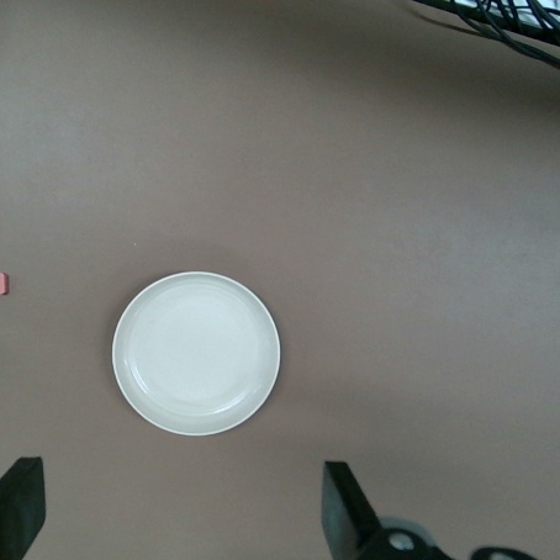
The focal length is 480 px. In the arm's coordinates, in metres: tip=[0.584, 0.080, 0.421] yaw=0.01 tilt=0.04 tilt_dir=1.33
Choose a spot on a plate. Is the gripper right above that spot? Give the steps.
Plate: at (195, 348)
Spot straight below the gripper: (203, 320)
Offset right in the image ≈ -0.011 m
Offset up in the image ≈ -0.034 m
Image right, in the arm's axes = (cos(yaw), sin(yaw)) = (cos(0.01), sin(0.01)) = (1.000, 0.010)
Image up, in the arm's axes = (-sin(yaw), cos(yaw)) = (-0.010, 1.000)
Move = offset right · image right + offset up · image up = -0.011 · (1.000, 0.010) + (-0.034) · (-0.010, 1.000) = (-0.011, -0.034) m
New position = tip + move = (0.584, 0.080) + (-0.011, -0.034) = (0.573, 0.046) m
Length of the move = √((-0.011)² + (-0.034)²) = 0.036 m
Lined up (within 0.02 m)? 0.036 ≥ 0.02, so no
